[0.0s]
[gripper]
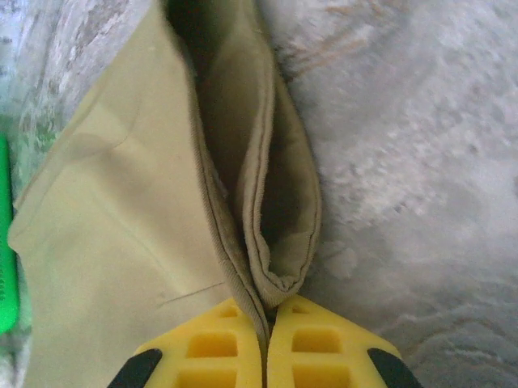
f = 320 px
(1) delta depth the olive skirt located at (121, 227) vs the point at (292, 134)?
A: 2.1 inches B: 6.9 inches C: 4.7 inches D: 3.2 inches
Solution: D
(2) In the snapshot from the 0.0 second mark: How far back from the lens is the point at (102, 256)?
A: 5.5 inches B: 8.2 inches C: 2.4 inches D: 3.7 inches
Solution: B
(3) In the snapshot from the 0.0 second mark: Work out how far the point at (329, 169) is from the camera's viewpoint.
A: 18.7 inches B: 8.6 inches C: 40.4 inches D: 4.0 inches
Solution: D
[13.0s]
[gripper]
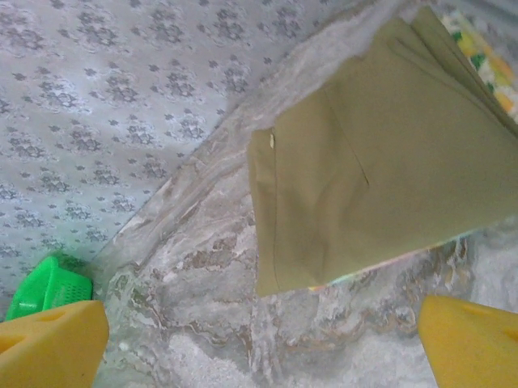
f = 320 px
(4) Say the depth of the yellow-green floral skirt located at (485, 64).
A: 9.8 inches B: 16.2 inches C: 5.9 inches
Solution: A
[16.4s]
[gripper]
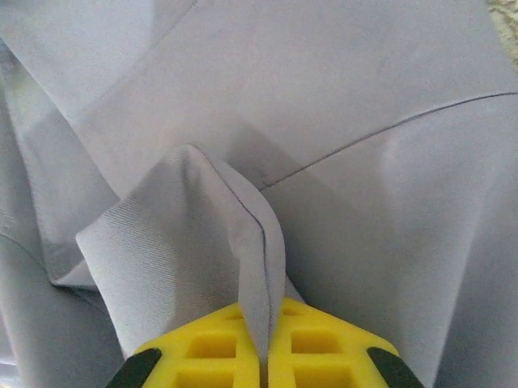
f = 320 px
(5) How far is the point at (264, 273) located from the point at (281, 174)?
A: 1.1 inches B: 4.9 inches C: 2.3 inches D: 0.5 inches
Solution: C
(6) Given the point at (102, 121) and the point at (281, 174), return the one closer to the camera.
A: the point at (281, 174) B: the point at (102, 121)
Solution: A
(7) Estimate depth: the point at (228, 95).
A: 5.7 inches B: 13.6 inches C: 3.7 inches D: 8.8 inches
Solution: A
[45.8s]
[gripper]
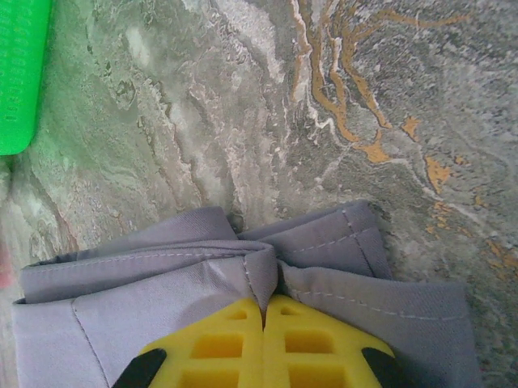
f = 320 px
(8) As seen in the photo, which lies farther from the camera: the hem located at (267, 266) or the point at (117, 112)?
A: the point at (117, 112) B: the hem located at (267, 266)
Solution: A
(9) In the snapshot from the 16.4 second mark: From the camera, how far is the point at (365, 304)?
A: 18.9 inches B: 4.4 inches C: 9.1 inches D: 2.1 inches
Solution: B
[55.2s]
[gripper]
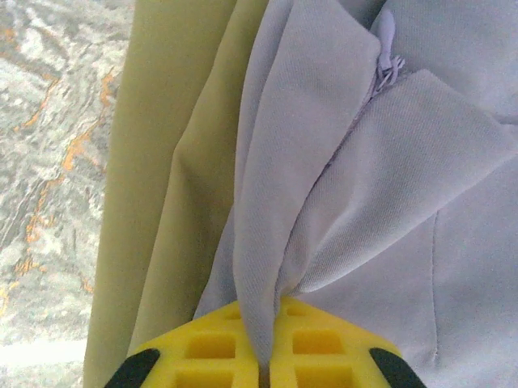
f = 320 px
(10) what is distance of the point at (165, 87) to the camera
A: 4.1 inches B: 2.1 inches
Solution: A
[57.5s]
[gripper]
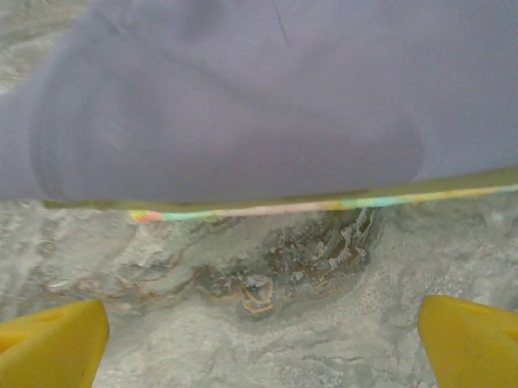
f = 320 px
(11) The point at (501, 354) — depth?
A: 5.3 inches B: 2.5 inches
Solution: B
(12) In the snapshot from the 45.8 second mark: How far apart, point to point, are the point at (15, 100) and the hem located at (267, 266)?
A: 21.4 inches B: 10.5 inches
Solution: B
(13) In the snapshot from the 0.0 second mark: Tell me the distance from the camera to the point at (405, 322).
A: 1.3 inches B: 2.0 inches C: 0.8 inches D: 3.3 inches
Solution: D
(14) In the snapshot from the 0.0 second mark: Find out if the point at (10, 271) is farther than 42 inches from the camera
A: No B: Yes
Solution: A
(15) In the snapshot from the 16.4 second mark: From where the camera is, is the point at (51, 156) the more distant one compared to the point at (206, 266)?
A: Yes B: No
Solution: A
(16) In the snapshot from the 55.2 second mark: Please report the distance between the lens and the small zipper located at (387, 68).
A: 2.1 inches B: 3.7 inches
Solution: B
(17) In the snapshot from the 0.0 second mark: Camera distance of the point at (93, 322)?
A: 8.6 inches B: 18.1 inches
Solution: A
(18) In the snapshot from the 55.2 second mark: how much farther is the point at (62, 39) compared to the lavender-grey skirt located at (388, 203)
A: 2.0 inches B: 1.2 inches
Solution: B
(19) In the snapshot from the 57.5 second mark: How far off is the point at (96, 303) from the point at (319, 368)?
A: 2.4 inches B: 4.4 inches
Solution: B
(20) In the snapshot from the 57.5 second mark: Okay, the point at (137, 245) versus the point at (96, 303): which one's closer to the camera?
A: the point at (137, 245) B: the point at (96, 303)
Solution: B
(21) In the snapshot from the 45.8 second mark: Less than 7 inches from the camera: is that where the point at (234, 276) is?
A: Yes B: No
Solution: A
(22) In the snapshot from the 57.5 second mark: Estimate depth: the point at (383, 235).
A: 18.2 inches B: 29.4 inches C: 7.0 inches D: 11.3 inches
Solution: C
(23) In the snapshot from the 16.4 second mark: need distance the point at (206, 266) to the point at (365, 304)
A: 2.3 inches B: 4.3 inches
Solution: A
